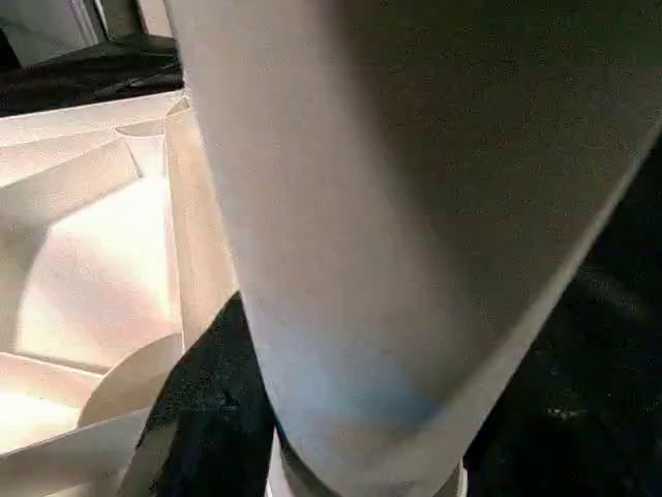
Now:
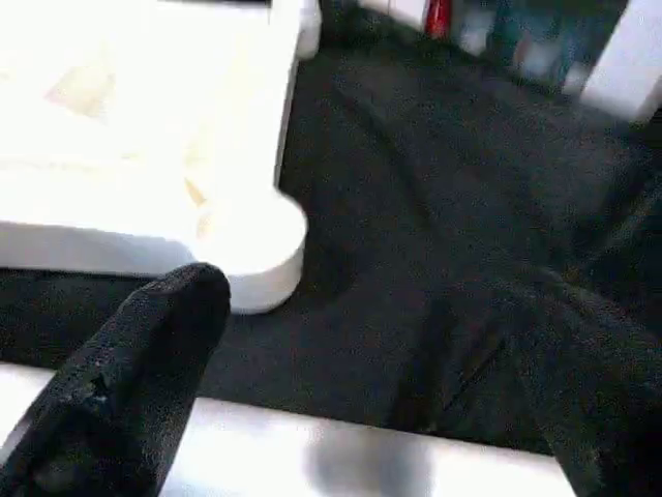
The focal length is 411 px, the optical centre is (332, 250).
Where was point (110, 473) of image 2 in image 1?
on the gripper
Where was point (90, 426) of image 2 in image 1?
on the gripper
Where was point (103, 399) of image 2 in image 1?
on the gripper
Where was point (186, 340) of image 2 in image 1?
on the gripper
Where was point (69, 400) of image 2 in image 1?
on the gripper
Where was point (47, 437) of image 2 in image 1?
on the gripper
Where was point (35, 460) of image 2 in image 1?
on the gripper
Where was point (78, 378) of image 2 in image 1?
on the gripper
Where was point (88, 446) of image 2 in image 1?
on the gripper
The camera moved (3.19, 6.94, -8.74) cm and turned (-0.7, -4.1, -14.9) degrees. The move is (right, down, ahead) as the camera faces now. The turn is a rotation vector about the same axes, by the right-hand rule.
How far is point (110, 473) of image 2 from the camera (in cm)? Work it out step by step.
In image 1: it moves with the camera, so can't triangulate
Estimated depth ~ 6.1 cm
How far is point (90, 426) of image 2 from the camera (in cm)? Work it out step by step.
In image 1: it moves with the camera, so can't triangulate
Estimated depth ~ 5.8 cm
